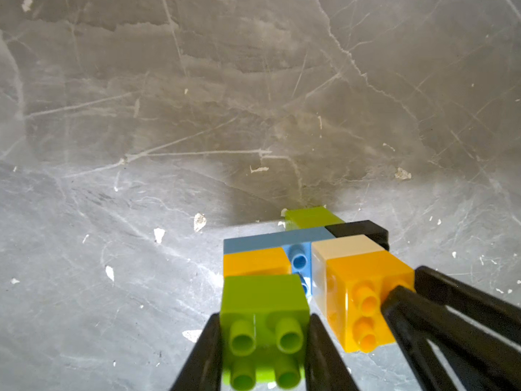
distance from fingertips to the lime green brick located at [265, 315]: 16 mm.
